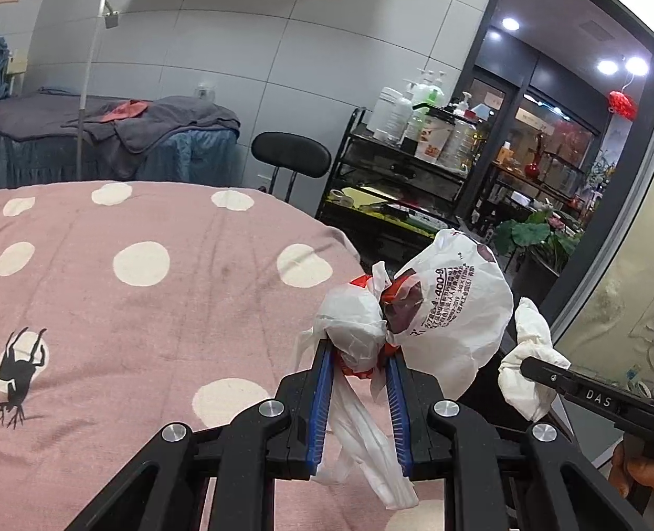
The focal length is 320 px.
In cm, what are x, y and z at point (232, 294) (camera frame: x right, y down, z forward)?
(-10.1, 3.0, 33.4)

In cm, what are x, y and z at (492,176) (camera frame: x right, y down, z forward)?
(216.8, -119.5, 376.0)

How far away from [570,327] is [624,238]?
56.1 cm

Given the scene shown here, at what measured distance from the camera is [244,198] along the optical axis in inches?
18.89

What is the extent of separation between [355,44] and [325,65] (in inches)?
5.80

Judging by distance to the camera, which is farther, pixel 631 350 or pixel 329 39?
pixel 631 350

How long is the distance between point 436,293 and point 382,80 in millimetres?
1226

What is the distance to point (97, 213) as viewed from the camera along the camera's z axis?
360 mm

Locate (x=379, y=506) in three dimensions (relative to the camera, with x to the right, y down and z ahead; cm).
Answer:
(2.7, 14.6, 15.4)

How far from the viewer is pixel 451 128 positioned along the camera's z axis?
2.353ft

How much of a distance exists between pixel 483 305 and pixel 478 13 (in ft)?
4.435

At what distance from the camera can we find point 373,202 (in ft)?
2.488

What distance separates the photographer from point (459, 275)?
0.120 meters

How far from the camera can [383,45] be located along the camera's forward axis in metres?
1.024

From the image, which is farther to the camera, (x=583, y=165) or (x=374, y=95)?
(x=583, y=165)

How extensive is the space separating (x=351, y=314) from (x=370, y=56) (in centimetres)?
125.9

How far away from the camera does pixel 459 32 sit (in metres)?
0.930

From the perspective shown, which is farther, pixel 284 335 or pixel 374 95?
pixel 374 95

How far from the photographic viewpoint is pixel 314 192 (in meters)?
1.260

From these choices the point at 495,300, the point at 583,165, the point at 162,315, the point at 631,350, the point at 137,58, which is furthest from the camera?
the point at 583,165

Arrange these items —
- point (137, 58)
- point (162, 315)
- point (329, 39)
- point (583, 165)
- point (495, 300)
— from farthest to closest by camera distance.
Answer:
1. point (583, 165)
2. point (137, 58)
3. point (329, 39)
4. point (162, 315)
5. point (495, 300)

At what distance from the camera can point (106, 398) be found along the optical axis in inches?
7.24

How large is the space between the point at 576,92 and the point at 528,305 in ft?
15.922
